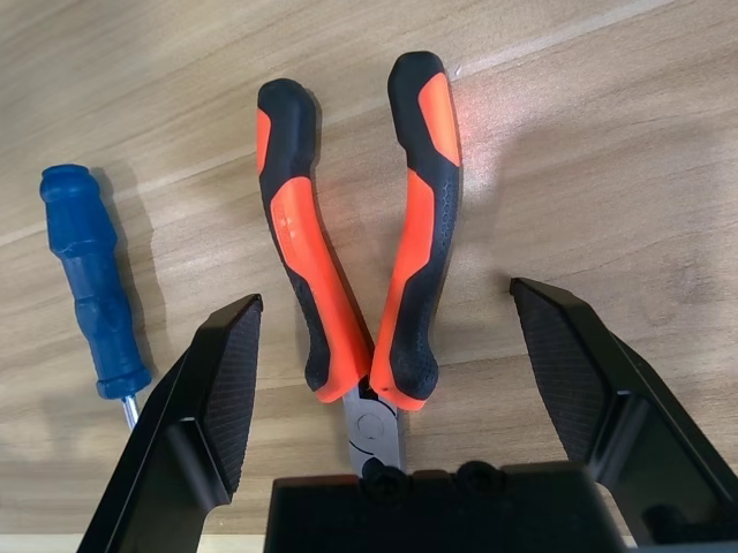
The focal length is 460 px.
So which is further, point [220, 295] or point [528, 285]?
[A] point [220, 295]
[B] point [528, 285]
[A]
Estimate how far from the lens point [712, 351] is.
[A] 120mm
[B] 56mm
[A]
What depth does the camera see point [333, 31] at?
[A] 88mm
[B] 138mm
[B]
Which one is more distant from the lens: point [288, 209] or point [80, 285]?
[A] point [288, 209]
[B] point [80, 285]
[B]
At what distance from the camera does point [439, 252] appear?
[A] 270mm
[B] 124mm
[B]
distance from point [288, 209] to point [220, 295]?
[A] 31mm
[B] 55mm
[B]
